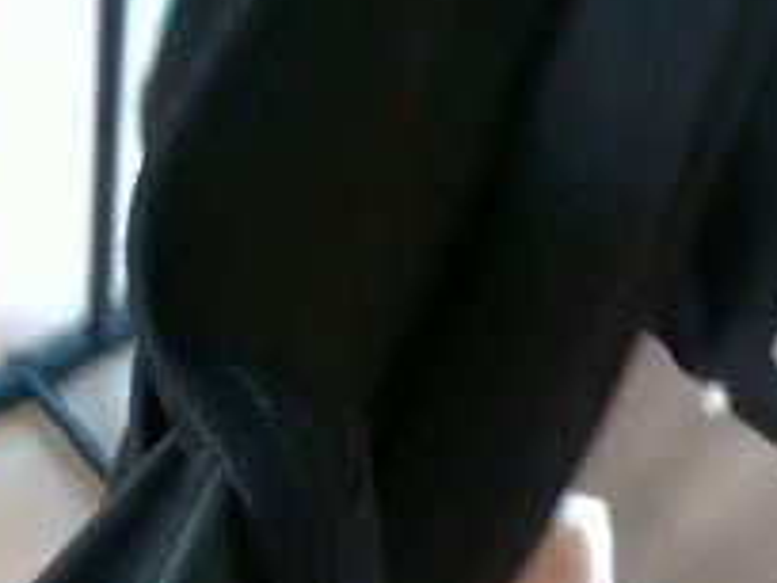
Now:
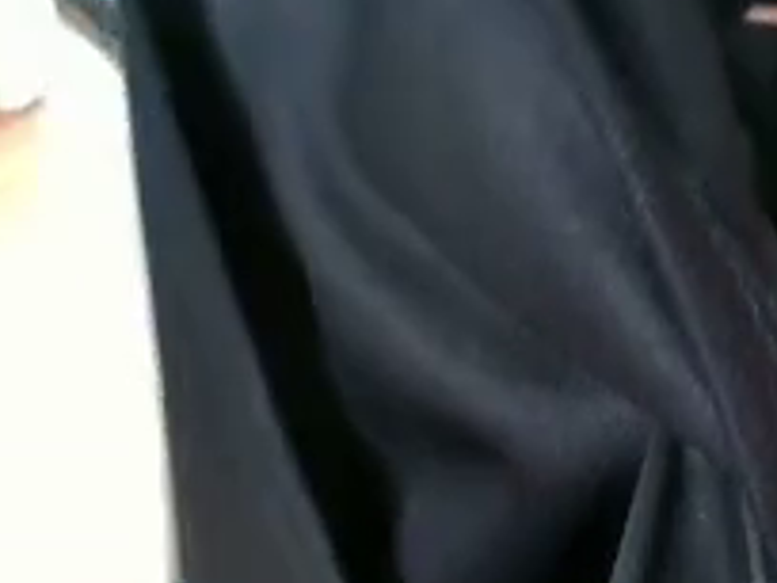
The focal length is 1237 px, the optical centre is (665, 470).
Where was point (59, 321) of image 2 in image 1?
out of view
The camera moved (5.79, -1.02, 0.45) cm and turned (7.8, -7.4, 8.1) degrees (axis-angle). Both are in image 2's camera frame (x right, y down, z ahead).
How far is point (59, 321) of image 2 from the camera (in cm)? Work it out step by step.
In image 1: out of view, so can't triangulate
Depth ≈ 131.4 cm
